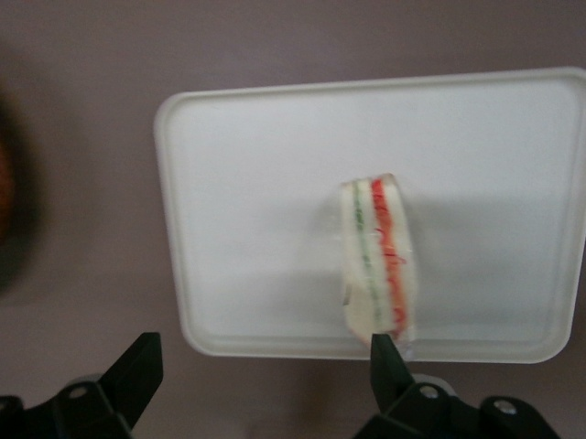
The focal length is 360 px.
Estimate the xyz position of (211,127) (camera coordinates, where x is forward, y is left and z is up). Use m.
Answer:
(0.329, 0.078, 0.090)

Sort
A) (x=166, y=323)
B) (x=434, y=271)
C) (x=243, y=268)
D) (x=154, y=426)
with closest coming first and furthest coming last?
(x=434, y=271)
(x=243, y=268)
(x=166, y=323)
(x=154, y=426)

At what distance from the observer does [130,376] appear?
119mm

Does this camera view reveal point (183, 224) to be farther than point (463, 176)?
Yes

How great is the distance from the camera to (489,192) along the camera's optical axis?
1.035 feet

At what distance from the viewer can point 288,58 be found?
30.9 centimetres

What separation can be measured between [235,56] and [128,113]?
0.117m

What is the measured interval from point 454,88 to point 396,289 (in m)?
0.176

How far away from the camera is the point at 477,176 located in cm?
31.4

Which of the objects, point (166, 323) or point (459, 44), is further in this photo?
point (166, 323)

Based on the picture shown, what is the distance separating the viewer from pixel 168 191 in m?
0.350

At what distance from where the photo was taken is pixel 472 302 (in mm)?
342

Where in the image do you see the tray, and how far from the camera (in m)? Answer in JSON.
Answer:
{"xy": [256, 229], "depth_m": 0.349}

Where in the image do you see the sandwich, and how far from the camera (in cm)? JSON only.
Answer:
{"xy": [377, 265], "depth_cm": 29.2}

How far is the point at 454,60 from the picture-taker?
0.293m

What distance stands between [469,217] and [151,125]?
12.15 inches

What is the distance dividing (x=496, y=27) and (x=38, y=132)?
0.427m

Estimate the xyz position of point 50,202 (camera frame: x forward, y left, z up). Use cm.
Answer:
(36.8, 25.5, 2.3)

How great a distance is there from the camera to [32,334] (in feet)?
1.356
